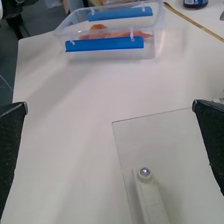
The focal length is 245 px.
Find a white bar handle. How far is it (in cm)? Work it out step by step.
Location: (154, 208)
Edge pixels: (142, 210), (163, 203)
Span in the image = √((163 - 142)² + (210 - 203)²) = 22 px
Physical span ≈ 1.9 cm
Distance = focal length · physical span / span in the image = 245 · 1.9 / 22 = 21.2 cm
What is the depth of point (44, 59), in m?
0.52
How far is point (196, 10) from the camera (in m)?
0.56
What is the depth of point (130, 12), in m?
0.52
